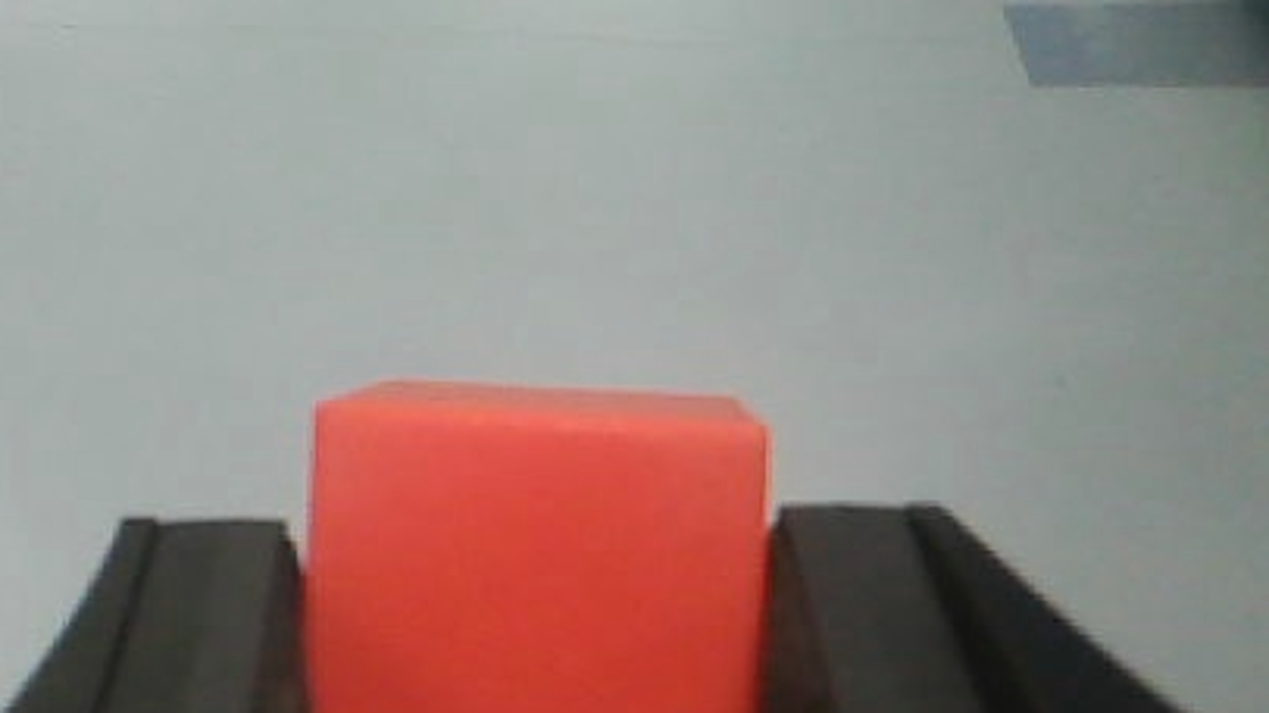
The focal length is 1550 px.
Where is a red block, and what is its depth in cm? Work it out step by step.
Pixel: (532, 561)
Edge pixels: (308, 632), (758, 648)
Span in the image = √((758 − 308)² + (648 − 632)²) = 450 px
Physical span ≈ 3.2 cm
Depth = focal length × physical span / span in the image = 1550 × 3.2 / 450 = 11.0 cm
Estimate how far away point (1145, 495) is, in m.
1.257
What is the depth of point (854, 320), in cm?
139.0
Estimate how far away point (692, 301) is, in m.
1.404
